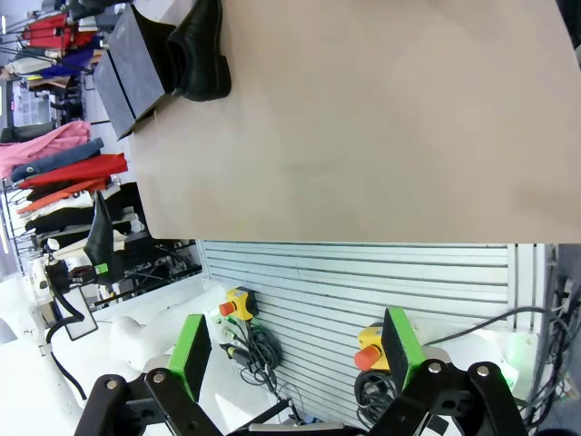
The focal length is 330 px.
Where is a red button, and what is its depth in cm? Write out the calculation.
Position in the image: (366, 358)
Endpoints: (357, 367), (377, 347)
Apparent size = √((377 - 357)² + (367 - 347)²) = 28 px
Physical size ≈ 4.9 cm
Distance from the camera = focal length · physical size / apparent size = 330 · 4.9 / 28 = 57.8 cm
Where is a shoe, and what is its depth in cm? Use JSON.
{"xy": [202, 79], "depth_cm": 51.3}
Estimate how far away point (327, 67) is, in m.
0.40
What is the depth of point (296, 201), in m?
0.51
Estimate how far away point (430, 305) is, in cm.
53.2
